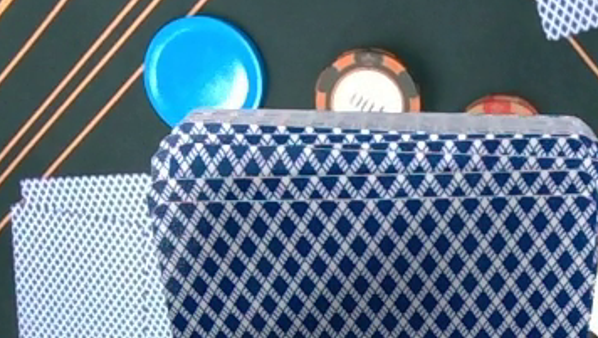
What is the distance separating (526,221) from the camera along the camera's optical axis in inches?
3.88

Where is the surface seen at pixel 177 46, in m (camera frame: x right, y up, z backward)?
(-0.047, 0.048, -0.314)

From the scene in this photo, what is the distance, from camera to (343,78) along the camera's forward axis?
0.921 ft

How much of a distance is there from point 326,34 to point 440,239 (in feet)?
0.688

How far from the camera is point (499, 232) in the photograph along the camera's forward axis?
100 mm

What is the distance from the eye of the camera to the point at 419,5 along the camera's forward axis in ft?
0.948

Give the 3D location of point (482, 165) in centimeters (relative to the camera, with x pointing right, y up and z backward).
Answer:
(2.5, 0.1, -9.8)

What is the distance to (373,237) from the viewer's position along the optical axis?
4.05 inches

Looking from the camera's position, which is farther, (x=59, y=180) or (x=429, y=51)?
(x=59, y=180)

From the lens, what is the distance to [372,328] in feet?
0.351

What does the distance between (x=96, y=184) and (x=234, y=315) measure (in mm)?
247

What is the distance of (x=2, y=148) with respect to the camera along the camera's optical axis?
0.352 m

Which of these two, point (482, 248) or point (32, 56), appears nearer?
point (482, 248)

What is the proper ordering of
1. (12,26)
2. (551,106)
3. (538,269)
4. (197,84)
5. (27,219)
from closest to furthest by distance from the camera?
(538,269), (551,106), (197,84), (12,26), (27,219)

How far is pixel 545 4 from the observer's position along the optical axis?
276 mm

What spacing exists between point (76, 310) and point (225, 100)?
132 mm

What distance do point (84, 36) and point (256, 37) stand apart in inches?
2.87

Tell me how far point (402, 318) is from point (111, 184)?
0.256 m

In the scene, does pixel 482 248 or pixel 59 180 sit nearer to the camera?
pixel 482 248

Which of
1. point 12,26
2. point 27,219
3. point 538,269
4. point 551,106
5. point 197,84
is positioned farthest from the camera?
point 27,219

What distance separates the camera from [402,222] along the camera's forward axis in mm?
102

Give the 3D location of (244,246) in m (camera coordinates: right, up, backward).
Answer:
(-0.007, -0.011, -0.107)
